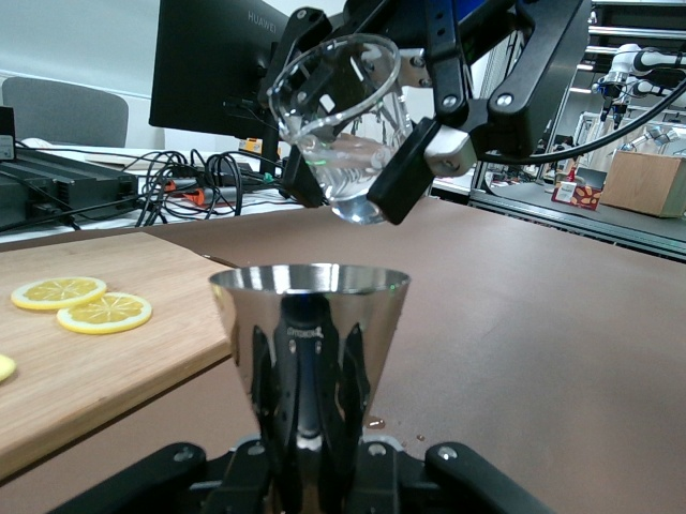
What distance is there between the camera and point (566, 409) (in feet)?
1.050

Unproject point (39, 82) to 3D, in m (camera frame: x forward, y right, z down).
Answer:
(1.754, -1.311, -0.761)

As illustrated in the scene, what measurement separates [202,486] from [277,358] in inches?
1.46

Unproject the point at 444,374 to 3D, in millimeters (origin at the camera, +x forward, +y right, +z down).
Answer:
(339, 80, 92)

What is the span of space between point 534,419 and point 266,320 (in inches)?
11.25

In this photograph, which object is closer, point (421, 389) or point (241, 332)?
point (241, 332)

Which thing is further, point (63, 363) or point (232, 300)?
point (63, 363)

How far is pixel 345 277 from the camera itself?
0.143 m

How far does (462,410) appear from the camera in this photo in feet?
0.971

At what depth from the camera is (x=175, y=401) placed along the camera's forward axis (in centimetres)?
25.2

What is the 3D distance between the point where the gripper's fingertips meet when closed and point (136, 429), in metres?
0.124

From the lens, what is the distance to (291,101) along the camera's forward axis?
0.185 meters

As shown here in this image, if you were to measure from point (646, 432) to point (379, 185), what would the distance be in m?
0.295

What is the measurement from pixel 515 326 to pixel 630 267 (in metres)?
0.619

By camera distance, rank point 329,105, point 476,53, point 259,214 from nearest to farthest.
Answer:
point 329,105, point 476,53, point 259,214

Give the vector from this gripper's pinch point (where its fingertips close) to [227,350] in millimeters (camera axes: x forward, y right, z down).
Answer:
(140, -77, 3)

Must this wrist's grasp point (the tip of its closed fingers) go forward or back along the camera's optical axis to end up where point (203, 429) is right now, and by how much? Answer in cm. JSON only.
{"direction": "forward", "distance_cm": 7.0}

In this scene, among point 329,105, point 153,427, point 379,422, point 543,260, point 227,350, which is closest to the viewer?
point 329,105

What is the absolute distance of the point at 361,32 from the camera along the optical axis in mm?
216

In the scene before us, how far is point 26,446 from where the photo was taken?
0.190 metres

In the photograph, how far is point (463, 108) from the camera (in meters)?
0.182

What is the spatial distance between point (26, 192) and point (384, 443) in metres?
0.536

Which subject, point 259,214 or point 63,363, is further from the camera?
point 259,214

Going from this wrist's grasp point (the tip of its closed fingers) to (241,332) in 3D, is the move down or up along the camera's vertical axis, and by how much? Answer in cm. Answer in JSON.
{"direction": "up", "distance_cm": 4.7}

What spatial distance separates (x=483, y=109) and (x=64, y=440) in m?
0.256

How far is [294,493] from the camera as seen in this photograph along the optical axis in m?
0.096

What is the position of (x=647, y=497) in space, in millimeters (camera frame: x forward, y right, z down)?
(248, 181, 142)
